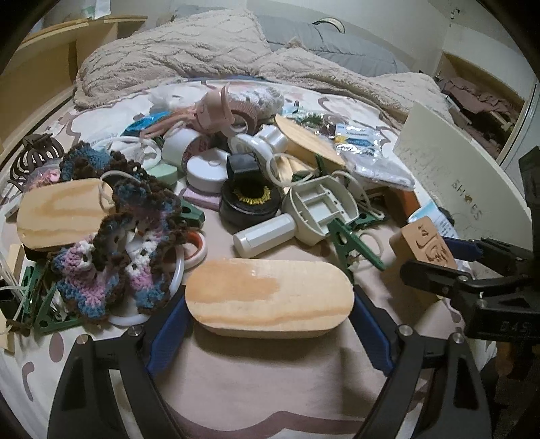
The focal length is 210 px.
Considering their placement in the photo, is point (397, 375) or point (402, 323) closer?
point (397, 375)

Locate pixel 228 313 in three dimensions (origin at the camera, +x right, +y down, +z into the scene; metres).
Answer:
(-0.018, 0.038, 0.089)

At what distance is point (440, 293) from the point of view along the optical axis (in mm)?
88

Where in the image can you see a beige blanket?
(203, 51)

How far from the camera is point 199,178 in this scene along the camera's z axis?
0.164 m

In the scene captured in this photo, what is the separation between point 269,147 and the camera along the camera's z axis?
0.161 m

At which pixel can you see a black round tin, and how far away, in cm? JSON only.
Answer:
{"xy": [251, 203], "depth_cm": 15.3}

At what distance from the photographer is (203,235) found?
142mm

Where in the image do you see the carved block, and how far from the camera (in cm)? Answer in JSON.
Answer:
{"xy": [424, 243], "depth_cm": 12.7}

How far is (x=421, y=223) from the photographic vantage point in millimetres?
140

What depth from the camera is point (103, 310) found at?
0.088 metres

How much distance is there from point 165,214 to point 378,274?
167 mm

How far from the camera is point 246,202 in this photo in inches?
5.97

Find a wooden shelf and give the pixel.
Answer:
(51,57)

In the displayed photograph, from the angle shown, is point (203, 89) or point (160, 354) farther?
point (203, 89)

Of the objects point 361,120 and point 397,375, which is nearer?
point 397,375

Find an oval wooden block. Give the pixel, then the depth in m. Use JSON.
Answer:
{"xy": [270, 287], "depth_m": 0.098}

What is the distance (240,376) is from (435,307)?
17.7 cm

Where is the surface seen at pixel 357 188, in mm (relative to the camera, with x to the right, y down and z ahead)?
(83, -40, 177)

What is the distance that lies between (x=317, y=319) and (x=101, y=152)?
191 mm

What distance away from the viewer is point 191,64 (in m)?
0.389

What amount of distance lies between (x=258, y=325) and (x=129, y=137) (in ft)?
0.753
